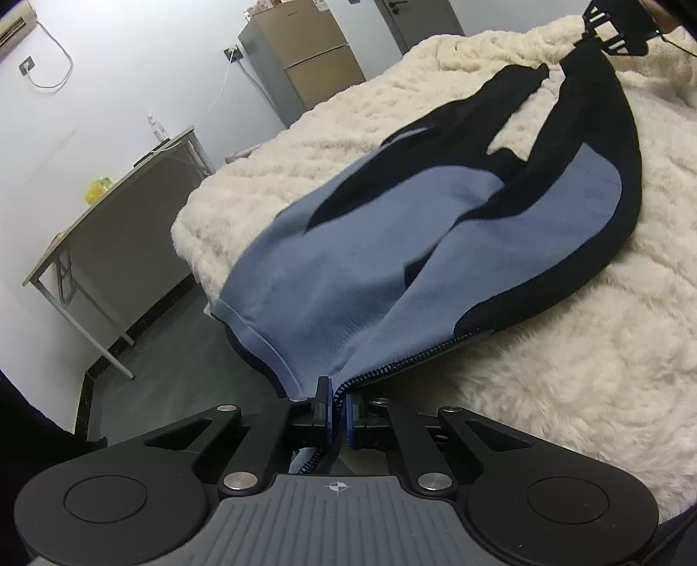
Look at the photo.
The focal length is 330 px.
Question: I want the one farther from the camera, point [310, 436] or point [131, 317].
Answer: Point [131, 317]

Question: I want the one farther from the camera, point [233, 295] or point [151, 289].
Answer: Point [151, 289]

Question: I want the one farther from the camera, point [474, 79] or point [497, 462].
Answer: Point [474, 79]

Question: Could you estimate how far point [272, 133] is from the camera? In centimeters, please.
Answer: 166.3 centimeters

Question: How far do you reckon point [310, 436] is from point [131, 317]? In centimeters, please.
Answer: 194.6 centimeters

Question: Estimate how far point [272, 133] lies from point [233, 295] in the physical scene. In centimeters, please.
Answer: 167.7 centimeters

